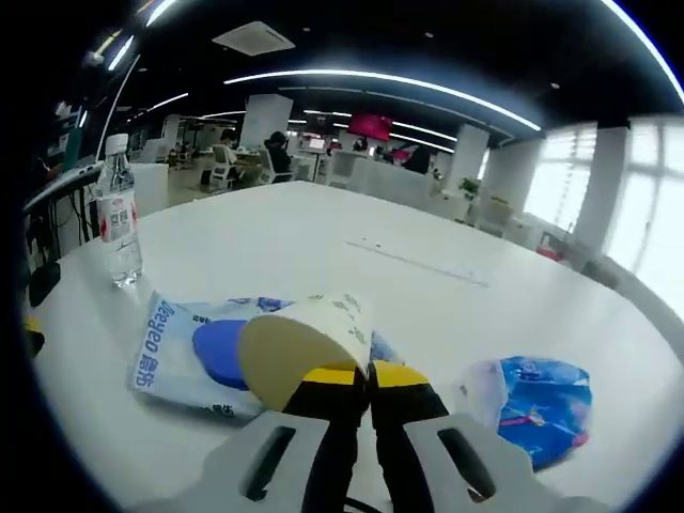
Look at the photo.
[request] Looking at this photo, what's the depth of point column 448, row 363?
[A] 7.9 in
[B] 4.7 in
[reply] A
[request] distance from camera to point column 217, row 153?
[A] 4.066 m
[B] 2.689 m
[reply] B
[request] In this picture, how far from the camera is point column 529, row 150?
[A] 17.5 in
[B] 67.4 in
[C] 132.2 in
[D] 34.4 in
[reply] C
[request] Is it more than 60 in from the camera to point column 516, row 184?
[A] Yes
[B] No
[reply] A
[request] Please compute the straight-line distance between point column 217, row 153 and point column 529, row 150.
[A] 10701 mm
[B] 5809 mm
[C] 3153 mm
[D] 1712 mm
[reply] B
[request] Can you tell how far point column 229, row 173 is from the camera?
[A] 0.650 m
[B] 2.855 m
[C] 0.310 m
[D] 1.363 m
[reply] B
